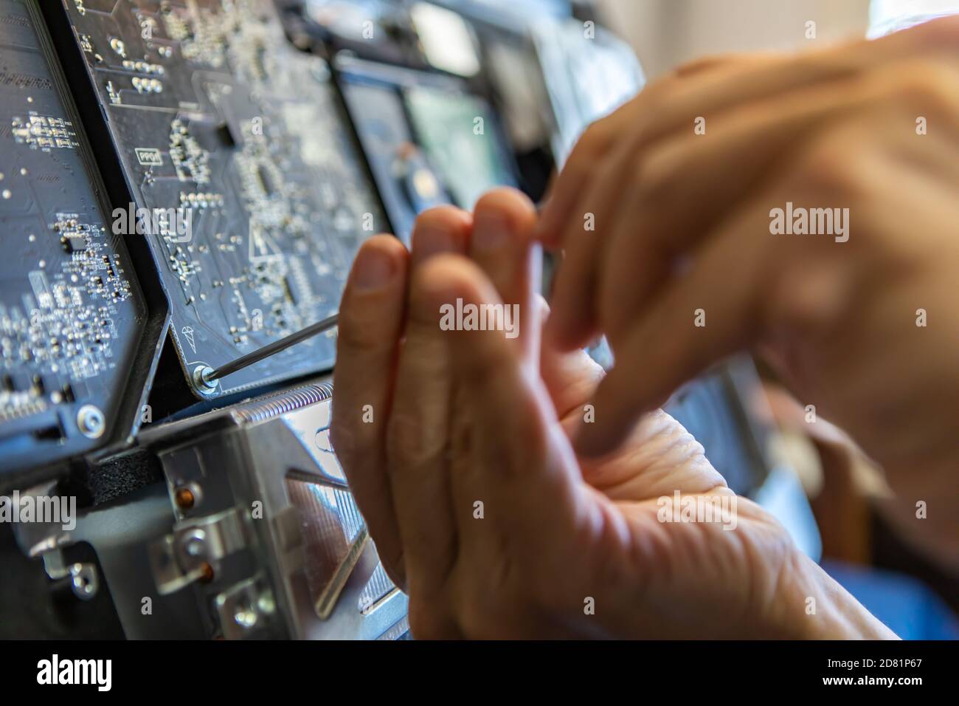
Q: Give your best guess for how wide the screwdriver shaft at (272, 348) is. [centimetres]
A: 0.4
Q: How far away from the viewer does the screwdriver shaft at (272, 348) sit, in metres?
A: 0.326
